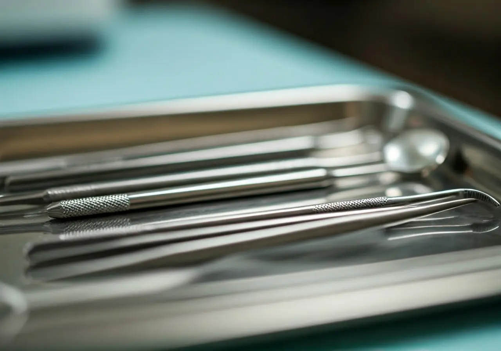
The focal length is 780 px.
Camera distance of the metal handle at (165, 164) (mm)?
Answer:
299 millimetres
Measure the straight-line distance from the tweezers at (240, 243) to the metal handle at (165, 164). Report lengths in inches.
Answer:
2.8 inches
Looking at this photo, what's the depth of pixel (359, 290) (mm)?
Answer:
216 millimetres
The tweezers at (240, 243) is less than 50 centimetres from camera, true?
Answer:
yes
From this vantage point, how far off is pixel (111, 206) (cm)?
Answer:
26.0 centimetres
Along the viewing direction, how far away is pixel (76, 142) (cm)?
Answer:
33.1 centimetres
